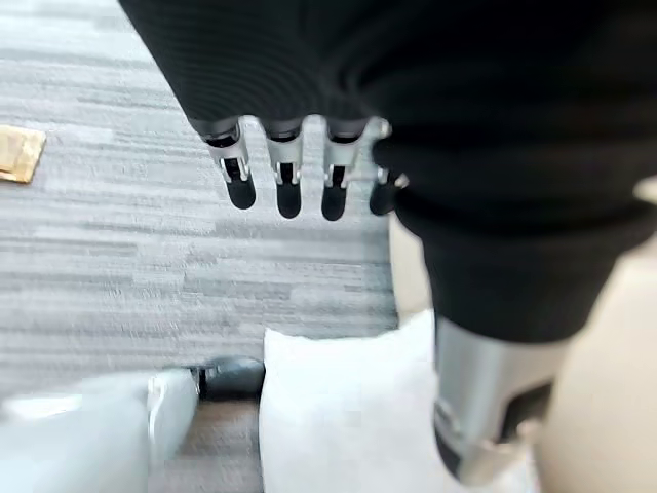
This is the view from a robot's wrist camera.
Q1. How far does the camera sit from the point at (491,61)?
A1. 4.3 centimetres.

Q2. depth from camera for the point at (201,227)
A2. 58.7 centimetres.

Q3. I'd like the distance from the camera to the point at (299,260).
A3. 60.5 centimetres.

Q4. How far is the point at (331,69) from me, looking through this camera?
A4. 5.9 centimetres.

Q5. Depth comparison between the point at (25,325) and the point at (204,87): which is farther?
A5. The point at (25,325).

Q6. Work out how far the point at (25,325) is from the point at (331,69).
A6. 65.1 centimetres.

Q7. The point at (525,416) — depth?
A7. 6.8 centimetres.

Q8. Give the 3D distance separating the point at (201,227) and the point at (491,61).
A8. 60.7 centimetres.

